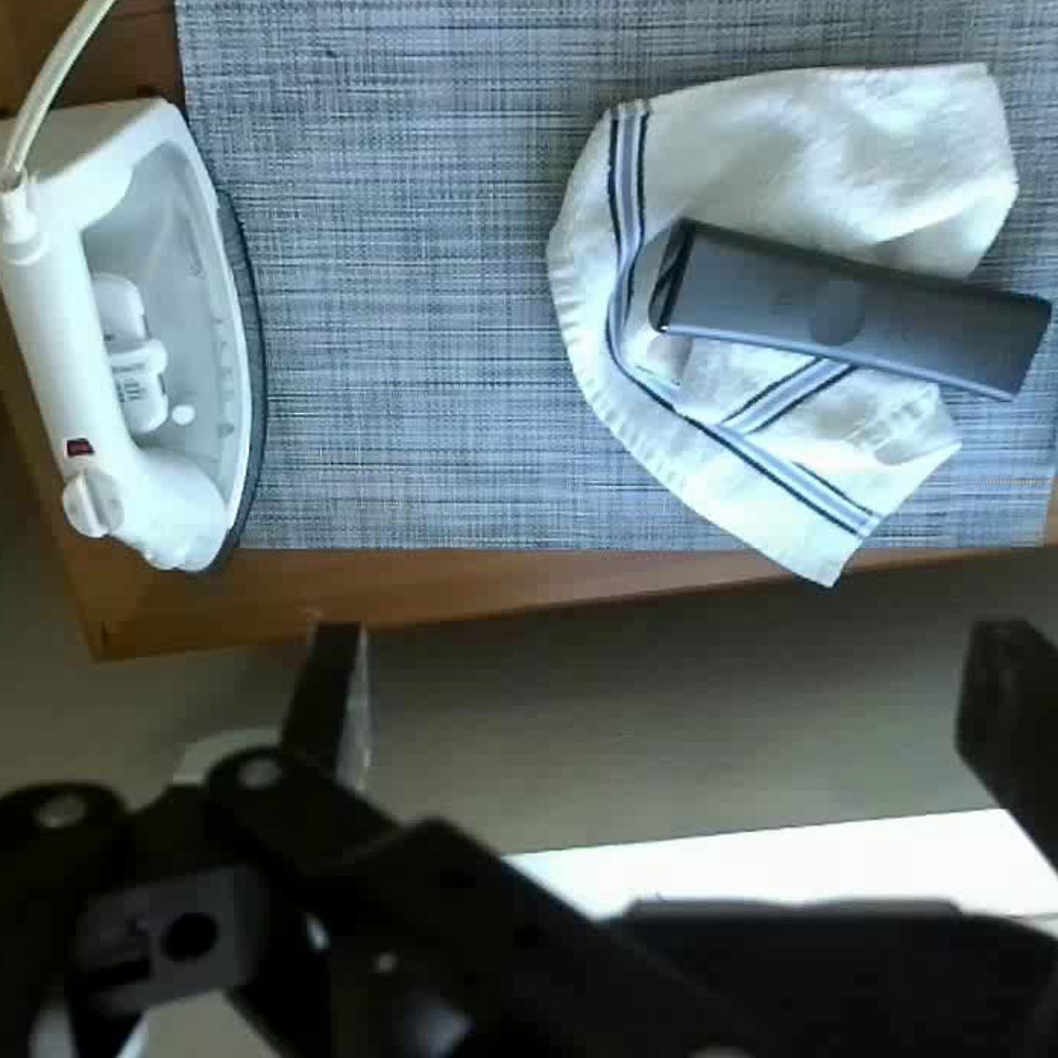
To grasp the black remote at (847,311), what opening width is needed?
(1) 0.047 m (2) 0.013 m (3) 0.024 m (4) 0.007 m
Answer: 1
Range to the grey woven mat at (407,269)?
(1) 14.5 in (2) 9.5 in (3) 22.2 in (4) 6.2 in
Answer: 3
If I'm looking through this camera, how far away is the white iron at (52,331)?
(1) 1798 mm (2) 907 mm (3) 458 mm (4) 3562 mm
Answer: 3
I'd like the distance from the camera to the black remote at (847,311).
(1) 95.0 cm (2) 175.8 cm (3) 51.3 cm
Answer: 3
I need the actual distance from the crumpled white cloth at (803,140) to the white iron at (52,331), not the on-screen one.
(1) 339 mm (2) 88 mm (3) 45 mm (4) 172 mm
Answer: 1
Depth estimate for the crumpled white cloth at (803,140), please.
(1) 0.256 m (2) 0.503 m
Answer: 2
